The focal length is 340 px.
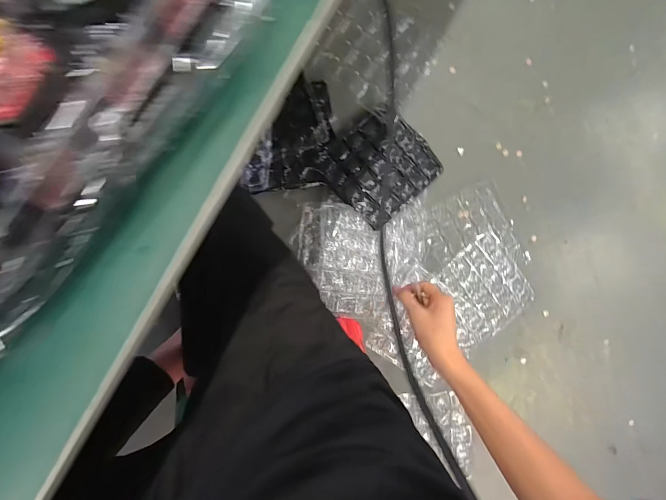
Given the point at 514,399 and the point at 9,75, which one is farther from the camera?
the point at 514,399

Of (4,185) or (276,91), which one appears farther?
(276,91)

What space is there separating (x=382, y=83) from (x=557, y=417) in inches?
42.24

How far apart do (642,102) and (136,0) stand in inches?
58.35

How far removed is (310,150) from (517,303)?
73.1 centimetres

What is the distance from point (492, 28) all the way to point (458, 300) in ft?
2.78

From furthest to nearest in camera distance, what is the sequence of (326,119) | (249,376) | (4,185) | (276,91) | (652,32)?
(652,32) > (326,119) > (249,376) > (276,91) > (4,185)

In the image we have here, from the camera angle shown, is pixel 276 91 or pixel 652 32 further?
pixel 652 32

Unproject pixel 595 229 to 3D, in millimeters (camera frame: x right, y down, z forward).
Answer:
(792, -63, 1012)

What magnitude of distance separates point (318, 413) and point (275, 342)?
0.10 meters

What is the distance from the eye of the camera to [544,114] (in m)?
0.97

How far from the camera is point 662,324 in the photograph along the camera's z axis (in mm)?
1093

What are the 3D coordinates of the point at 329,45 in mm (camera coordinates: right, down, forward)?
(-9, -554, 907)

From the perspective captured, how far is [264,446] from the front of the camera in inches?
13.89

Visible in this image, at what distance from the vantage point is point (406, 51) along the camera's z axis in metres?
0.93

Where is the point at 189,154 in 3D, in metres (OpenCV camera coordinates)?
(-0.084, -0.056, 0.198)

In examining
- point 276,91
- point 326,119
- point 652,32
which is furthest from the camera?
point 652,32

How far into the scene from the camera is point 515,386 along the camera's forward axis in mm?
970

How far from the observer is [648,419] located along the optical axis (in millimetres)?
1074

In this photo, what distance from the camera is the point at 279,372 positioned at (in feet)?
1.29

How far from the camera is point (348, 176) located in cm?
89.9

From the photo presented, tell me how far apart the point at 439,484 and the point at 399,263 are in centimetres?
62.3

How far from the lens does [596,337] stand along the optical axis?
101.9 centimetres
